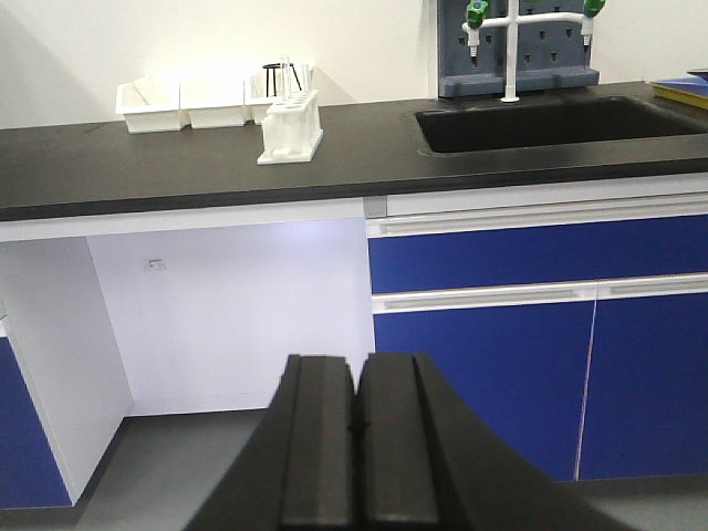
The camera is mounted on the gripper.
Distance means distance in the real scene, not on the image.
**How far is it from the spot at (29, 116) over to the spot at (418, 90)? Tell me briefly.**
Approximately 1115 millimeters.

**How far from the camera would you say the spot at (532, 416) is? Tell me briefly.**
About 1061 millimeters from the camera.

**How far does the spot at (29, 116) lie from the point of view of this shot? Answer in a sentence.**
It's 1584 millimeters away.

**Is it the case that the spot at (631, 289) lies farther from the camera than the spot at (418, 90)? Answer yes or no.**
No.

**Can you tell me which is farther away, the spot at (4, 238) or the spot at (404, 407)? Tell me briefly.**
The spot at (4, 238), by depth.

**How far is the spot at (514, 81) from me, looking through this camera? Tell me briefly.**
1374 millimeters from the camera.

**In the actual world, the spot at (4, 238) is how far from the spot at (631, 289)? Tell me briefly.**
Straight line: 1068 millimeters.

